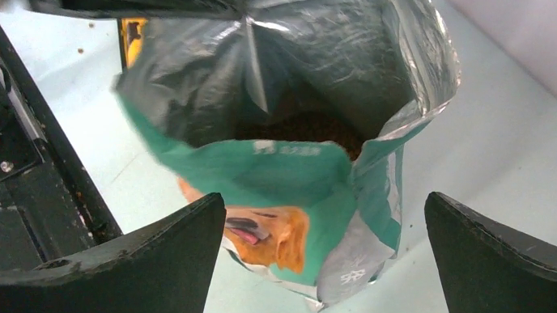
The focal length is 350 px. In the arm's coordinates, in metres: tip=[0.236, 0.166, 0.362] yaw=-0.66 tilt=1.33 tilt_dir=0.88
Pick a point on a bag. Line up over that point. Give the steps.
Bag: pixel (286, 80)
Where the gripper would land: (319, 214)
Error right in the picture ≈ -0.021 m
Error up in the picture ≈ 0.102 m
Picture right, in the arm's axes = (cos(yaw), sin(yaw)) = (cos(-0.66), sin(-0.66)) = (0.790, -0.613)
Picture up, in the arm's axes = (-sin(yaw), cos(yaw)) = (0.613, 0.790)
Move = error right × picture right + error up × picture up = -0.021 × (0.790, -0.613) + 0.102 × (0.613, 0.790) = (0.046, 0.093) m
Target = tip + move = (0.236, 0.166) + (0.046, 0.093) = (0.282, 0.259) m
Length of the move = √(0.046² + 0.093²) = 0.104 m
Already lined up (within 0.02 m)? 0.104 ≥ 0.02, so no
